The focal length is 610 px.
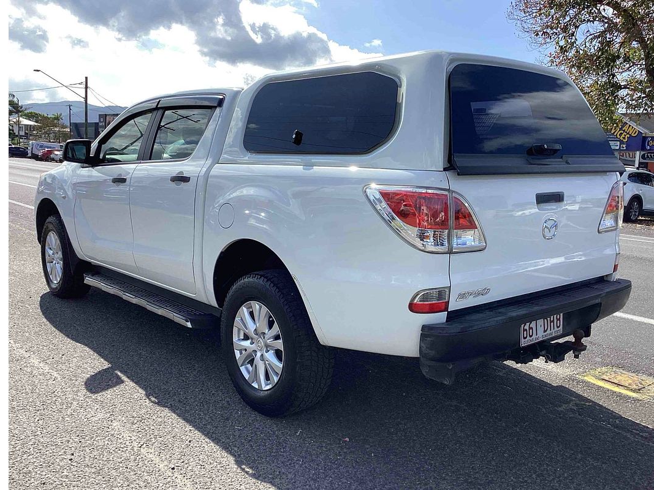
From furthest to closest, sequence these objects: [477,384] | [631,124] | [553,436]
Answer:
1. [631,124]
2. [477,384]
3. [553,436]

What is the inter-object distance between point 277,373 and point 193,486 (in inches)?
30.8

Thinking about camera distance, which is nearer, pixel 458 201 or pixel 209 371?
pixel 458 201

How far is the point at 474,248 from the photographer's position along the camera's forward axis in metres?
2.90

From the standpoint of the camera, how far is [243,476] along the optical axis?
2.89 metres

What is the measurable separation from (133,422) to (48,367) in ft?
3.67

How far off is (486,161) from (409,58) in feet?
2.15

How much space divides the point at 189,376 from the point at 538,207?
8.08ft

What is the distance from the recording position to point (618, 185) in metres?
3.71

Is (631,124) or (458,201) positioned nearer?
(458,201)

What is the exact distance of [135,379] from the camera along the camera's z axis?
4.01 metres

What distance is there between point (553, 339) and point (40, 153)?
5698cm

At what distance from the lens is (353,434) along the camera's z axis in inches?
130

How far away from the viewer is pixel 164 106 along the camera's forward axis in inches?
182

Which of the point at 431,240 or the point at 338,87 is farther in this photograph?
the point at 338,87

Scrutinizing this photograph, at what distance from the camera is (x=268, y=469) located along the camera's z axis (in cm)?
295

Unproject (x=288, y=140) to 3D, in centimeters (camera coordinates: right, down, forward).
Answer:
(-22, -61, 354)

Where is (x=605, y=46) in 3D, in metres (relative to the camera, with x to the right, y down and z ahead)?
(7.85, -5.60, 17.06)

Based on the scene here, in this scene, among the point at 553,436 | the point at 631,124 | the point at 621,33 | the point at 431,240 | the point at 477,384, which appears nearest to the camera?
the point at 431,240

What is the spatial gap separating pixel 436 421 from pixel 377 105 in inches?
70.8

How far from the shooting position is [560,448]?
3.19 meters

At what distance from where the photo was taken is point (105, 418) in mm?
3452

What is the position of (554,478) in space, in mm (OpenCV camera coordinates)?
(1084, 1114, 2891)
